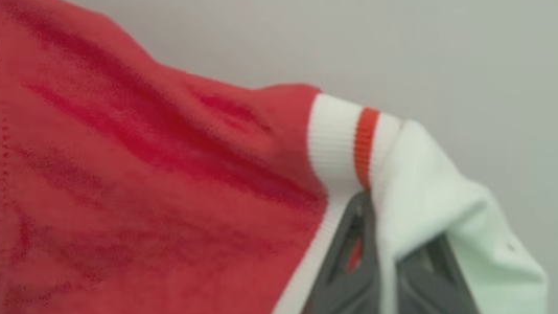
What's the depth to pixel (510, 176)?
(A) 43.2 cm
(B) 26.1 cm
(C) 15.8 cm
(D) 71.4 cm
B
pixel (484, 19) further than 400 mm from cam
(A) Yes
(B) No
B
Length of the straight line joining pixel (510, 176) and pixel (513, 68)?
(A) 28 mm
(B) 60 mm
B
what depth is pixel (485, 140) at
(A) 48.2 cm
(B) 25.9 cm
B
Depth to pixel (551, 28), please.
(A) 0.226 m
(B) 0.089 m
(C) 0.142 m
A
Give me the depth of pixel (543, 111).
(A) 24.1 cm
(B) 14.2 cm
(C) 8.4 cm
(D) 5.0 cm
A
